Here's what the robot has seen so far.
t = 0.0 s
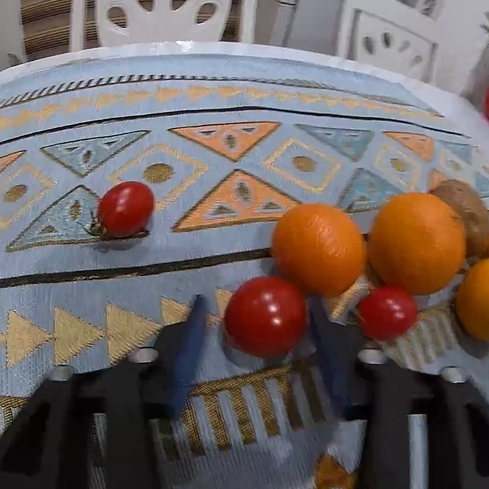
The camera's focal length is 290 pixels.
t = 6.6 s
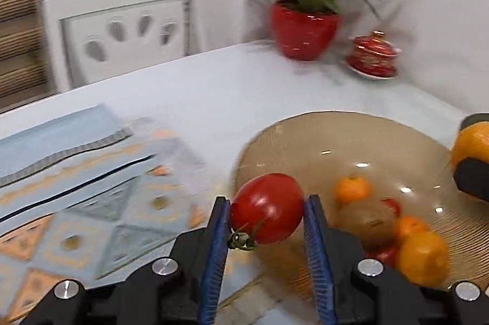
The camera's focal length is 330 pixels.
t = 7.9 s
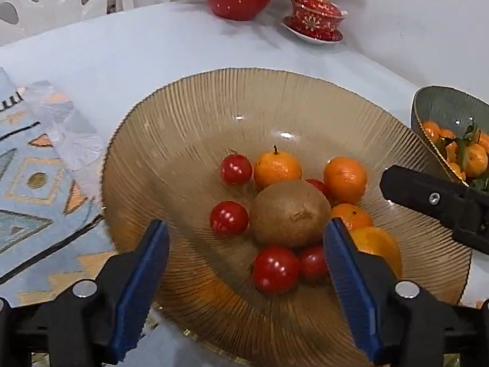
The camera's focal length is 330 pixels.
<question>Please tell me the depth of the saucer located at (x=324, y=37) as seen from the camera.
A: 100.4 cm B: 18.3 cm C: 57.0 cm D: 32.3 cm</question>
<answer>C</answer>
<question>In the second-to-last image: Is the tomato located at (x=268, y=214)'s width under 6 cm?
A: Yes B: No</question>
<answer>A</answer>
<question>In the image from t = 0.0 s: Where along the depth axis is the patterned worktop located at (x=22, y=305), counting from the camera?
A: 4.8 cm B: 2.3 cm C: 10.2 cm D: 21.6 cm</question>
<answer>C</answer>
